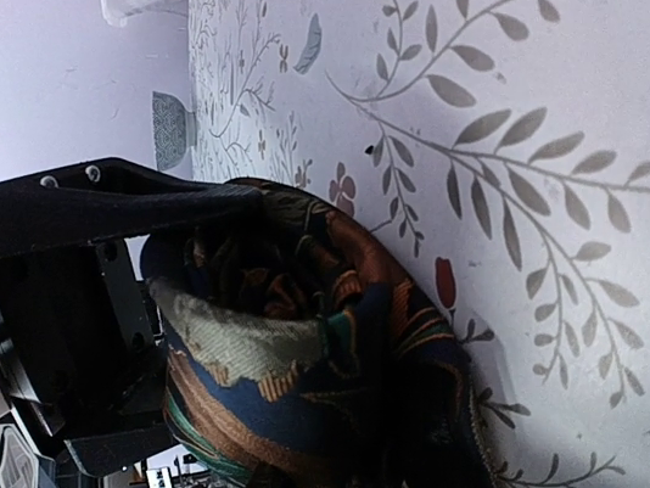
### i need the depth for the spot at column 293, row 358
6.9 centimeters

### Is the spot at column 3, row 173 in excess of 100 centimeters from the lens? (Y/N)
N

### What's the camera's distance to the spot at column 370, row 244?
9.2 centimeters

